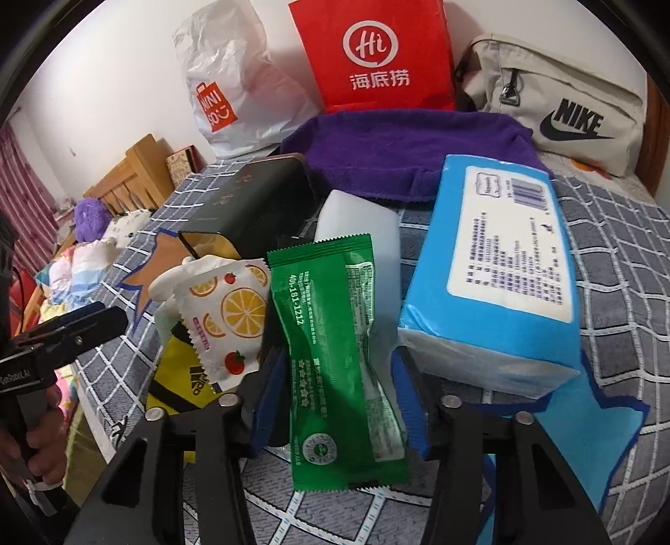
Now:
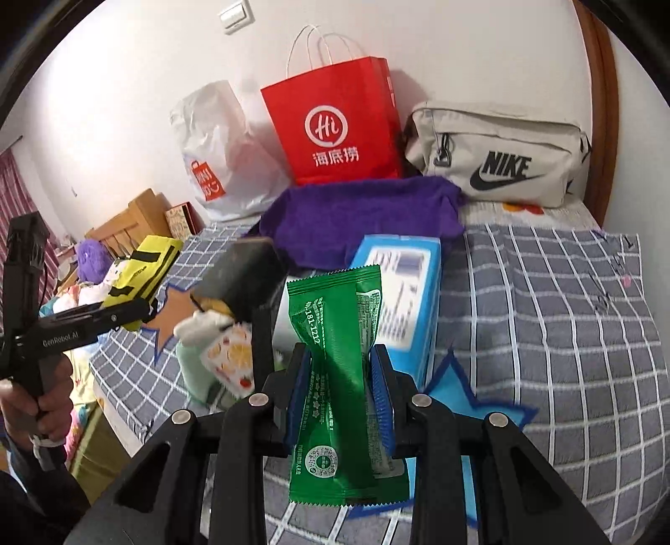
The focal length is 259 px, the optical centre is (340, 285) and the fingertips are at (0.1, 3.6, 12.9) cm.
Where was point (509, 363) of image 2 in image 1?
[630, 346]
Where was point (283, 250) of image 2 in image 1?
[317, 172]
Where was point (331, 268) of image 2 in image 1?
[390, 197]
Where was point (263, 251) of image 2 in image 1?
[288, 172]
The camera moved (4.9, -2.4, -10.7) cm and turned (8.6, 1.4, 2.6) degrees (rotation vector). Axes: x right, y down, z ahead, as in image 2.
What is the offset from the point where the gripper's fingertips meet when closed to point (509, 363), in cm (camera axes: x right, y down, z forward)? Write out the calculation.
Match in image 1: (630, 346)
Lens distortion: too large to triangulate
Depth ≈ 19.0 cm
Right of the camera ≈ 15.4 cm
Down from the camera ≈ 7.1 cm
Offset = (right, down, depth) - fingertips = (15.4, 7.1, 19.0) - (0.1, 3.6, 12.9) = (15.3, 3.5, 6.1) cm
Would the fingertips close on that exact spot? no
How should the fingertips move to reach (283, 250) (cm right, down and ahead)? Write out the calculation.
Match in image 1: (317, 172)
Lens distortion: too large to triangulate
Depth ≈ 36.3 cm
Right of the camera ≈ -8.2 cm
Down from the camera ≈ -5.1 cm
Offset = (right, down, depth) - fingertips = (-8.2, -5.1, 36.3) - (0.1, 3.6, 12.9) = (-8.3, -8.7, 23.4) cm
Would the fingertips close on that exact spot? no
